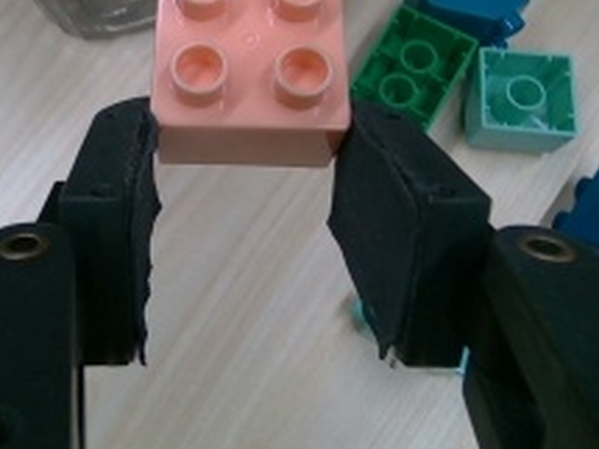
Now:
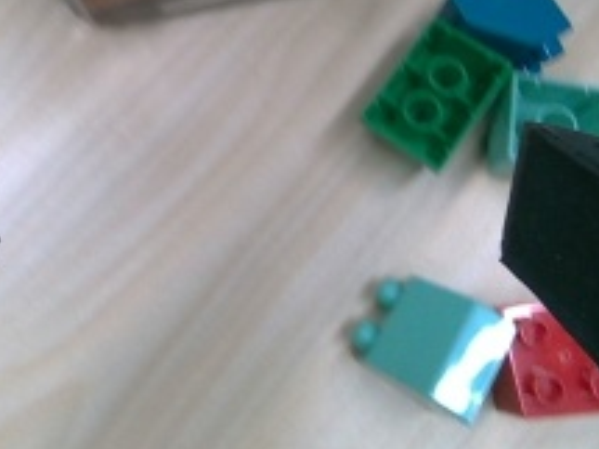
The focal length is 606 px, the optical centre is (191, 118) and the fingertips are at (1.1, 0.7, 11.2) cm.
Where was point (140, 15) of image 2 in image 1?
[127, 28]
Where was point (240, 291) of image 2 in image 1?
[243, 277]
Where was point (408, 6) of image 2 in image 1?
out of view
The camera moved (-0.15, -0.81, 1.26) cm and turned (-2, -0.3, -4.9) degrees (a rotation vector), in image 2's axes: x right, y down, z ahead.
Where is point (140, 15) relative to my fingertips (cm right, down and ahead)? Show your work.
Match in image 1: (127, 28)
Lens distortion: small
With the camera's turn undone = (127, 28) rotated by (2, 0.3, 4.9) degrees = (139, 1)
Parallax in y = 1 - 15 = -14 px
Pixels from centre = 1 - 118 = -117 px
Depth = (focal length * move down - pixels from centre * move ahead) / parallax = (606 * (-0.81) - (-117) * 1.26) / (-14) = (-490.86 - (-147.42)) / (-14) = -343.44 / (-14) = 24.5 cm
Right of the camera = (x - centre x) * depth / focal length = (140 - 191) * 24.5 / 606 = -2.1 cm
Down from the camera = (y - centre y) * depth / focal length = (15 - 118) * 24.5 / 606 = -4.2 cm
From the fingertips = (right, down, depth) - fingertips = (-2.1, -4.2, 24.5) - (1.1, 0.7, 11.2) = (-3.2, -4.9, 13.3) cm
Between the fingers? no
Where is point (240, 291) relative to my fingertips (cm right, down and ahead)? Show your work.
Match in image 1: (243, 277)
Lens distortion: small
With the camera's turn undone = (243, 277) rotated by (2, 0.3, 4.9) degrees = (233, 259)
Parallax in y = 259 - 291 = -32 px
Pixels from centre = 259 - 118 = 141 px
Depth = (focal length * move down - pixels from centre * move ahead) / parallax = (606 * (-0.81) - 141 * 1.26) / (-32) = (-490.86 - 177.66) / (-32) = -668.52 / (-32) = 20.9 cm
Right of the camera = (x - centre x) * depth / focal length = (240 - 191) * 20.9 / 606 = 1.7 cm
Down from the camera = (y - centre y) * depth / focal length = (291 - 118) * 20.9 / 606 = 6.0 cm
From the fingertips = (right, down, depth) - fingertips = (1.7, 6.0, 20.9) - (1.1, 0.7, 11.2) = (0.6, 5.3, 9.7) cm
Between the fingers? no
